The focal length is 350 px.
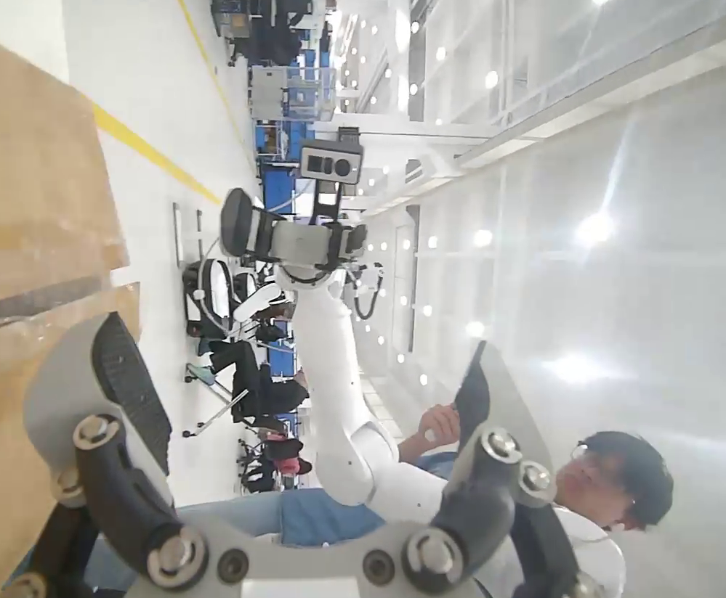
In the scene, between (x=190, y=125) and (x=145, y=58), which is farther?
(x=190, y=125)

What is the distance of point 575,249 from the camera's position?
19.924 feet

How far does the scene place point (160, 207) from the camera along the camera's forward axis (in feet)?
7.418

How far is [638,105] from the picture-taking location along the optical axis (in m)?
5.382

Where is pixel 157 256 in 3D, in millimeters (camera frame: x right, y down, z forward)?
(-1377, -294, 2188)

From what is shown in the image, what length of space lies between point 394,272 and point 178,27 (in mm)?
6674

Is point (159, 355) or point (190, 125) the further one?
point (190, 125)

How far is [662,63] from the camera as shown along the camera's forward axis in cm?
458.9

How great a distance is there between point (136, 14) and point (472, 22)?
259.50 inches

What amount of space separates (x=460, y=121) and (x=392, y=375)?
19.049 ft

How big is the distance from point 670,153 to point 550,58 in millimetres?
2300

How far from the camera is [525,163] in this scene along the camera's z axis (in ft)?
22.787

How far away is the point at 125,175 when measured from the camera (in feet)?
5.819

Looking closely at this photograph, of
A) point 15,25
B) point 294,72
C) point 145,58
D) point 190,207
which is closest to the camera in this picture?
point 15,25

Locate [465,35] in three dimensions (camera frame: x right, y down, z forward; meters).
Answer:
(1.882, -4.846, 6.784)

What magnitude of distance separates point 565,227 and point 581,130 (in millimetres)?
1553

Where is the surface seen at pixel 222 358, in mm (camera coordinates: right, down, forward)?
(-1258, 526, 2958)

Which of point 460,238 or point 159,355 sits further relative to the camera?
point 460,238

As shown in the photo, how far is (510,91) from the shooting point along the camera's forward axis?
6.516 metres

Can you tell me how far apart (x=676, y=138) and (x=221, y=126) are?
5919 millimetres

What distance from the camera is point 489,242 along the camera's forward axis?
744.7cm

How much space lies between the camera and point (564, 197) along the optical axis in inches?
247.96

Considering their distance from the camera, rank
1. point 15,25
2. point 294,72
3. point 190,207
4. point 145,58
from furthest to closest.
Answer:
point 294,72 > point 190,207 > point 145,58 > point 15,25
